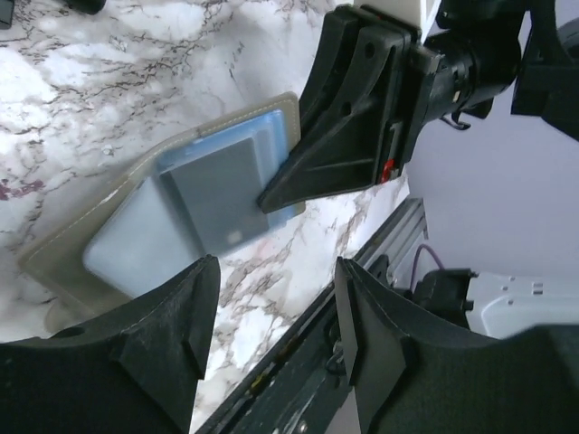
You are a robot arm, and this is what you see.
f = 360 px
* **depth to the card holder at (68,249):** 6 inches
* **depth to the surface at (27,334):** 7 inches
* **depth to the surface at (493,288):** 15 inches
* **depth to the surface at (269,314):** 13 inches
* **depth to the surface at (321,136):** 8 inches
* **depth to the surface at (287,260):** 14 inches
